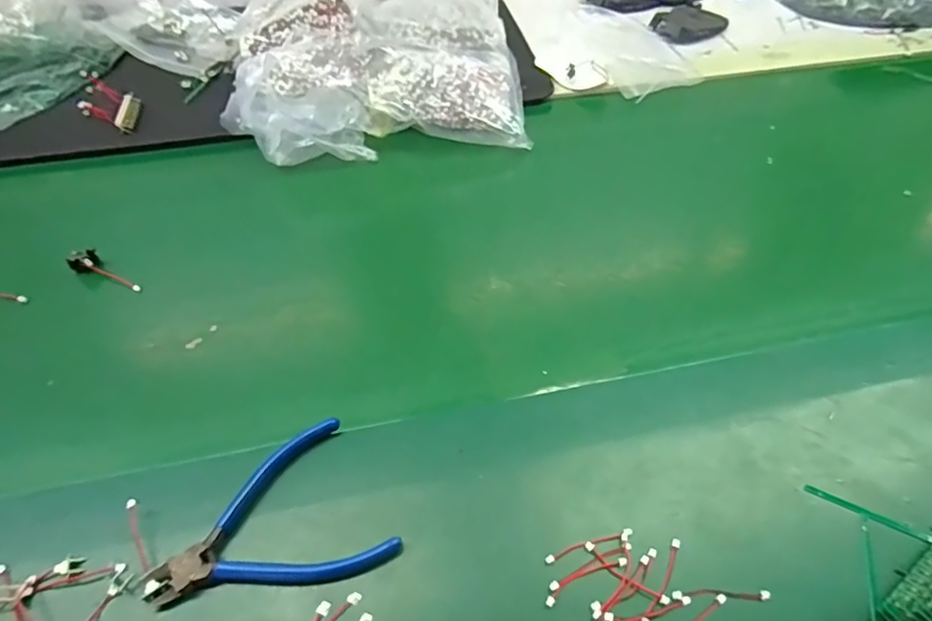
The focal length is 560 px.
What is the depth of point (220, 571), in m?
0.338
